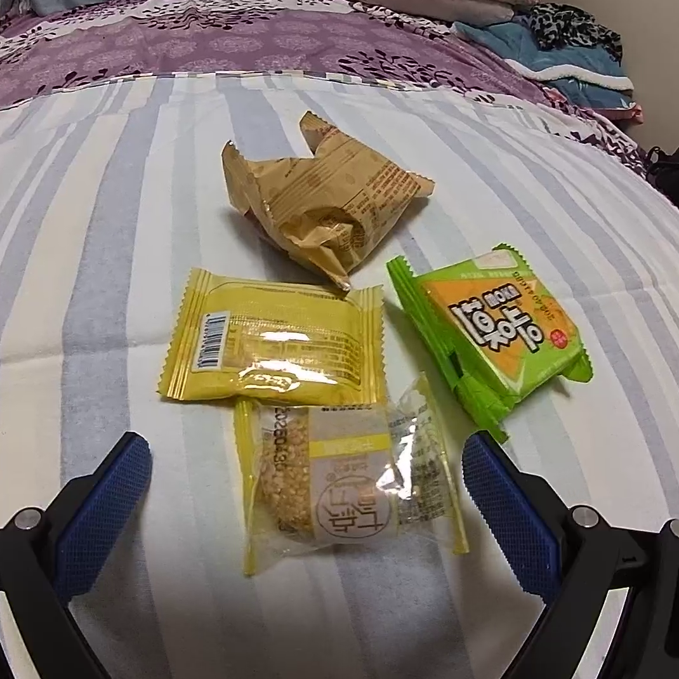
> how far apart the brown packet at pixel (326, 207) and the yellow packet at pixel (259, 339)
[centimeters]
5.7cm
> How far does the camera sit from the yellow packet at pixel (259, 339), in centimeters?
13.2cm
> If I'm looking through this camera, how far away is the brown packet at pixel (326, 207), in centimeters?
14.5cm
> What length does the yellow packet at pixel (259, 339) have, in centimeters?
7.4cm
